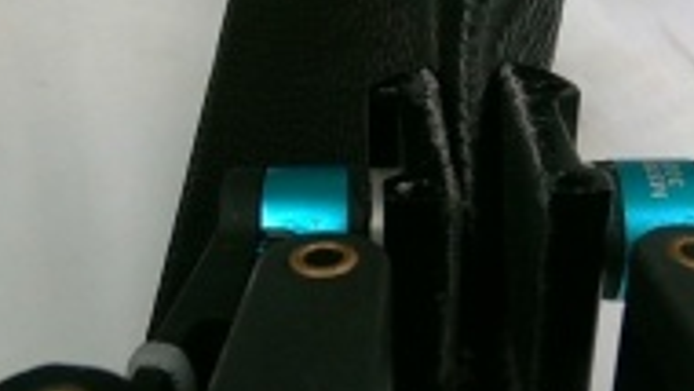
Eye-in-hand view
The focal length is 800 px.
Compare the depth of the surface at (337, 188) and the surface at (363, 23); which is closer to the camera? The surface at (337, 188)
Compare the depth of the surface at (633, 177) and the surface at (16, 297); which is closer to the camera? The surface at (633, 177)
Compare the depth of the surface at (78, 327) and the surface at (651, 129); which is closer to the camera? The surface at (78, 327)
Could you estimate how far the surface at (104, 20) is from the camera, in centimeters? 29.0 cm
